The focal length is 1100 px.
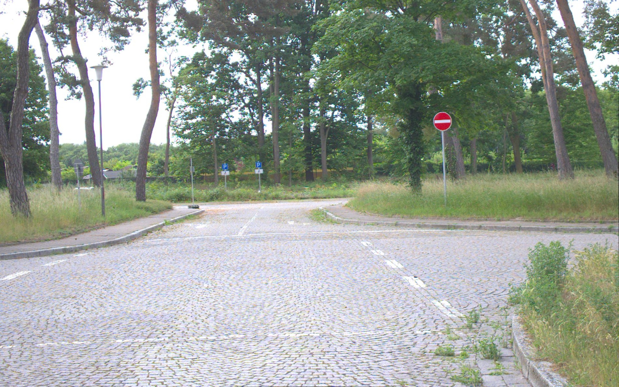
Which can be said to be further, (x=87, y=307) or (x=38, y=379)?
(x=87, y=307)

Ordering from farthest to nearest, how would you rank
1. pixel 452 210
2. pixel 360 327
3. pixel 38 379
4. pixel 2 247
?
pixel 452 210 > pixel 2 247 > pixel 360 327 > pixel 38 379

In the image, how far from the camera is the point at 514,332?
9845mm

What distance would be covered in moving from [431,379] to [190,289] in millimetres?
7101

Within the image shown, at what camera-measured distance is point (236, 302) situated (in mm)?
13261

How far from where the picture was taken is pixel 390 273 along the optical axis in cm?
1667

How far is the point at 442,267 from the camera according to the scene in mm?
17457

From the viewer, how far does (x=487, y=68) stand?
120 feet

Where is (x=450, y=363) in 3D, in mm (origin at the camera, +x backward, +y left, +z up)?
(-8921, -1156, -1399)

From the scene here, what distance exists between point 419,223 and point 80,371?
25.2m

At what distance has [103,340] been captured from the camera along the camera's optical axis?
35.0 ft

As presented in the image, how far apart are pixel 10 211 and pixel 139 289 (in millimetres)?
19195

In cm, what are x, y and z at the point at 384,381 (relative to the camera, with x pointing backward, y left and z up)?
(-826, -58, -143)

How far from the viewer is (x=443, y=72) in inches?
1430

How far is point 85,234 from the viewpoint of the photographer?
3124cm

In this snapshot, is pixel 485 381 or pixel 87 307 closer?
pixel 485 381

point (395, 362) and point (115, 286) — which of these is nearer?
point (395, 362)

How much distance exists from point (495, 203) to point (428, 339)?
23.5m

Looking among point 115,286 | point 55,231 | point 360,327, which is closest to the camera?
point 360,327

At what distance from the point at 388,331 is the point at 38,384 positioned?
143 inches

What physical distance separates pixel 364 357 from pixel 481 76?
1395 inches

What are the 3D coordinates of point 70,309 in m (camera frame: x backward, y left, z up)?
(-13.27, 2.84, -1.43)

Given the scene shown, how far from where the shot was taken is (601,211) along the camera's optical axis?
2996cm
